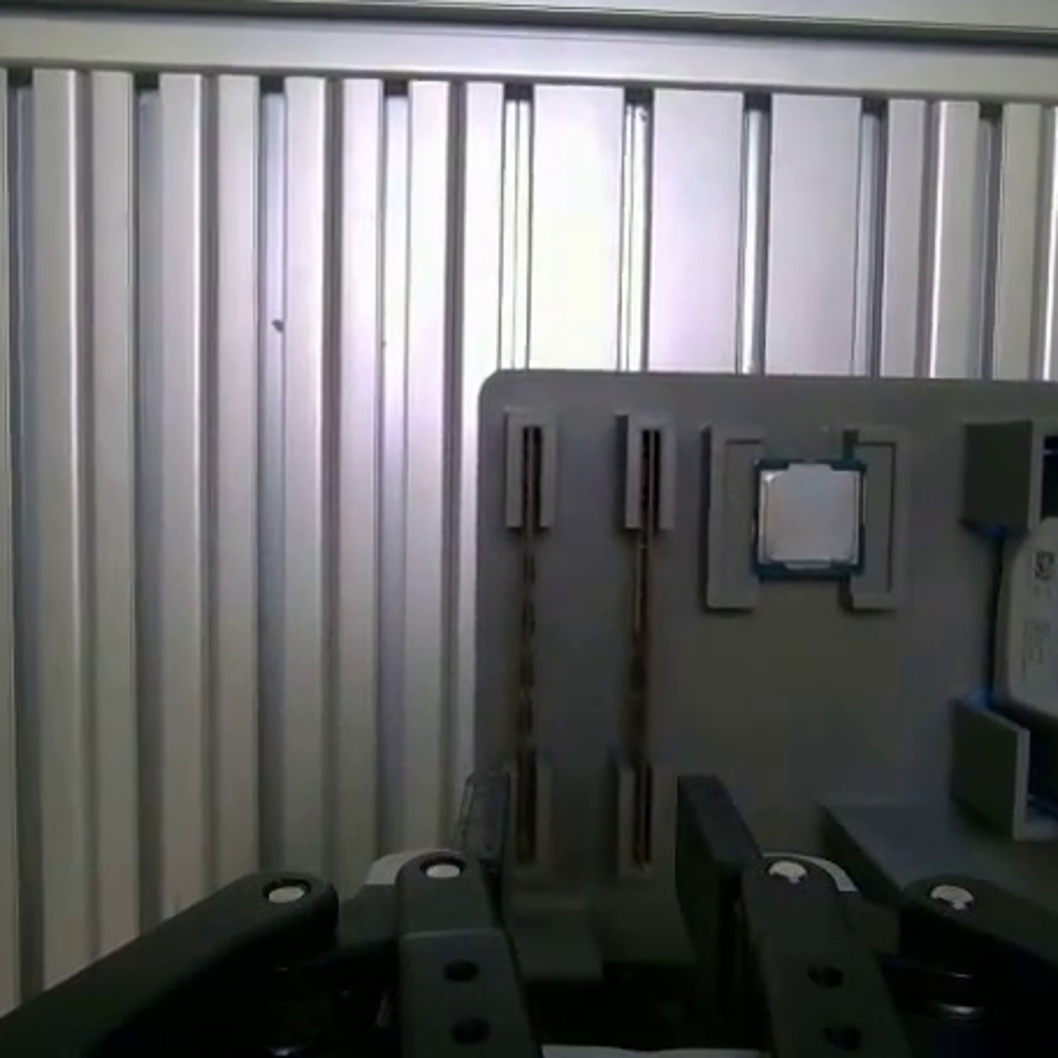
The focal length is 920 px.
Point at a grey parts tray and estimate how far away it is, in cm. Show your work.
Pixel: (803, 692)
Endpoints: (478, 629), (989, 639)
Size in the image = √((989 − 478)² + (639 − 629)²) = 511 px
True size ≈ 17.0 cm
Depth = focal length × true size / size in the image = 920 × 17.0 / 511 = 30.6 cm
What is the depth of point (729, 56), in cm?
29.6
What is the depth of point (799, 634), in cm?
30.1
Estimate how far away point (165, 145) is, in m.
0.292
